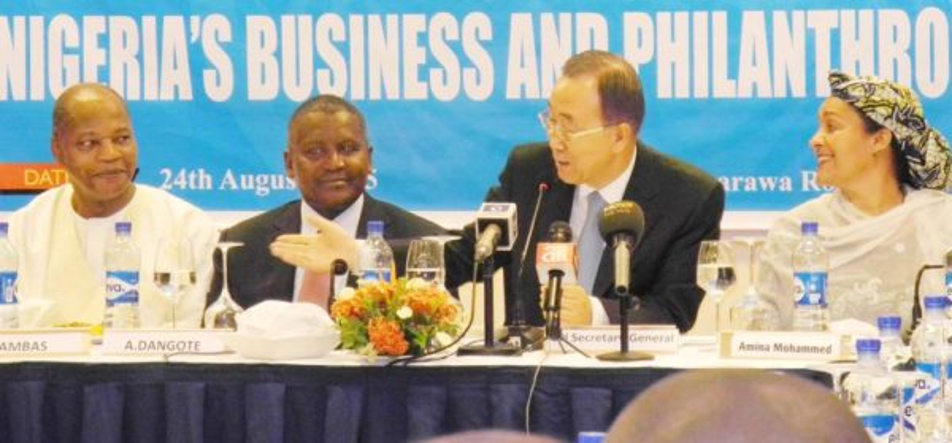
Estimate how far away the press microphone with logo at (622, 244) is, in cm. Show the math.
Edge pixels: (609, 204), (630, 290)
Actual size parallel to the image plane ~ 19.6 cm
Apparent size = sqrt((630 - 609)**2 + (290 - 204)**2) = 89 px
Focal length ~ 2720 px
Distance = focal length * actual size / apparent size = 2720 * 19.6 / 89 = 599.0 cm
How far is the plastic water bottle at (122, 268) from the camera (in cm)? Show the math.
Edge pixels: (123, 220), (121, 328)
Actual size parallel to the image plane ~ 27.3 cm
Apparent size = sqrt((123 - 121)**2 + (328 - 220)**2) = 108 px
Distance = focal length * actual size / apparent size = 2720 * 27.3 / 108 = 687.6 cm
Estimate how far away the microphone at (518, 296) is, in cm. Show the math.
Edge pixels: (537, 186), (518, 335)
Actual size parallel to the image plane ~ 35.7 cm
Apparent size = sqrt((537 - 518)**2 + (335 - 186)**2) = 150 px
Distance = focal length * actual size / apparent size = 2720 * 35.7 / 150 = 647.4 cm
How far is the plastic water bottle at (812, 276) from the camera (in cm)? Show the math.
Edge pixels: (810, 221), (810, 330)
Actual size parallel to the image plane ~ 25.7 cm
Apparent size = 330 - 221 = 109 px
Distance = focal length * actual size / apparent size = 2720 * 25.7 / 109 = 641.3 cm
